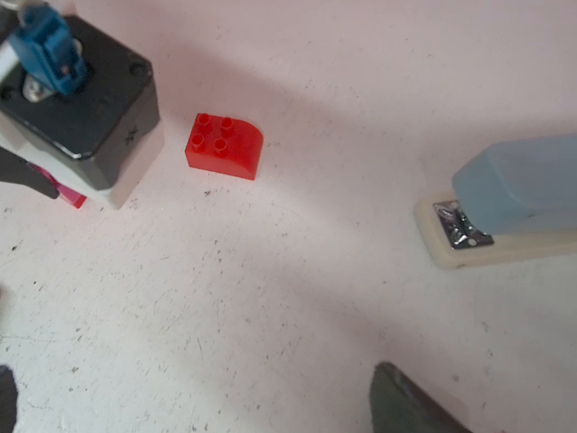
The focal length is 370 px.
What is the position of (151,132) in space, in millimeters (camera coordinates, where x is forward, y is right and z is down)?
(116, -47, -26)

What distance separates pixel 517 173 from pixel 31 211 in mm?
288

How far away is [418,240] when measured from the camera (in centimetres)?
25.0

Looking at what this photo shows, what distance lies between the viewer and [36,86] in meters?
0.09

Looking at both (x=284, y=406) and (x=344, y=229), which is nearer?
(x=284, y=406)

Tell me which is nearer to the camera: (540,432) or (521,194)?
(521,194)

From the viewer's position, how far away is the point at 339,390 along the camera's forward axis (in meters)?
0.21

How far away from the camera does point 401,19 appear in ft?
1.05

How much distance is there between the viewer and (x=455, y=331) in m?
0.23

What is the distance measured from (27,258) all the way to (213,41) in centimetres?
22.1

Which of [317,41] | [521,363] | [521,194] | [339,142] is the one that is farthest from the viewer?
[317,41]

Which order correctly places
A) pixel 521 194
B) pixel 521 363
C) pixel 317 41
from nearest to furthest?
1. pixel 521 194
2. pixel 521 363
3. pixel 317 41

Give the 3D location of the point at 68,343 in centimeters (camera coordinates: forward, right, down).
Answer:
(20.7, -13.4, 7.4)

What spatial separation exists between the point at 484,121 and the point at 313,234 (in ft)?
0.47

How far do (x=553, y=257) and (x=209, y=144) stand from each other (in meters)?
0.21

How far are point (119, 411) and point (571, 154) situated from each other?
0.25 meters

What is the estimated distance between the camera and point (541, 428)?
0.22 m

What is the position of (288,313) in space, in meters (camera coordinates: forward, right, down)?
(0.226, -0.003, 0.052)

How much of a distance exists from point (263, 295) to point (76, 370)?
119 millimetres

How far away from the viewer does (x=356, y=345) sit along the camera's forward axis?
0.22 meters

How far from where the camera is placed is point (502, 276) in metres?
0.25

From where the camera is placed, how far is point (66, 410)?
0.640 feet

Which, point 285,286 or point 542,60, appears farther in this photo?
point 542,60
